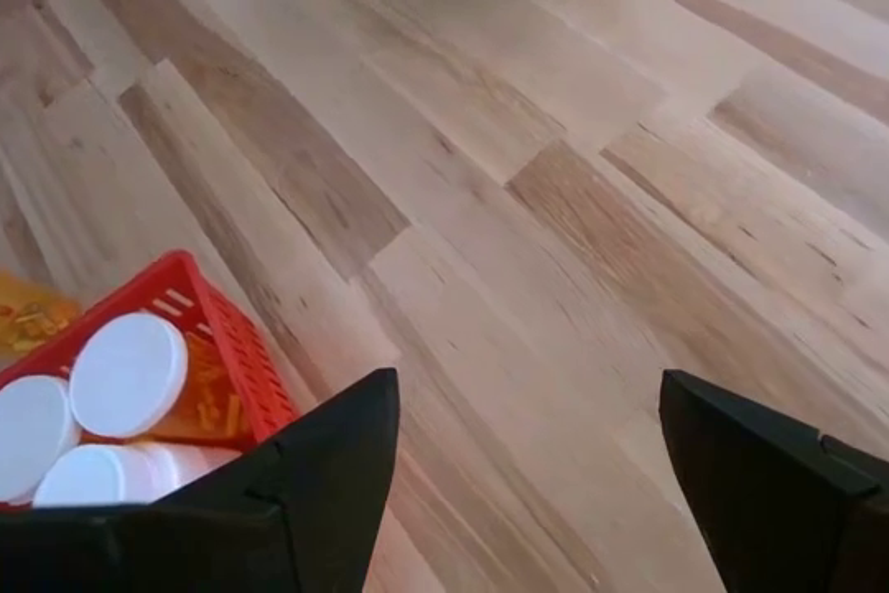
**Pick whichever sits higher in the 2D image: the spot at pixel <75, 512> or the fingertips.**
The fingertips are higher in the 2D image.

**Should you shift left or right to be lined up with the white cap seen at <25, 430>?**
Left, I think.

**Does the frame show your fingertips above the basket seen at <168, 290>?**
No.

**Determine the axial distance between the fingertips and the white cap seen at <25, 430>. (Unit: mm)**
Approximately 67 mm.

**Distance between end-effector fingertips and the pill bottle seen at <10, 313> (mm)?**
The pill bottle seen at <10, 313> is 285 mm away.

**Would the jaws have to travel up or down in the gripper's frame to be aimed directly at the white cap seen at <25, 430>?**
To aim directly at the white cap seen at <25, 430>, the end effector must shift, in its own frame, down.

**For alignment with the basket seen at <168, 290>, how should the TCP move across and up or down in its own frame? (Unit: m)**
To center the basket seen at <168, 290> on the tool axis, the gripper moves 0.146 m left and 0.021 m down.

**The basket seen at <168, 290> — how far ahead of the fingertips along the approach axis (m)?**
Still 0.115 m.

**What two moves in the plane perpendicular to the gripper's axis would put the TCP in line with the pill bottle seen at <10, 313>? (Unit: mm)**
In the gripper's own frame, pointing the fingers straight at the pill bottle seen at <10, 313> calls for a shift of 244 mm left and 43 mm down.

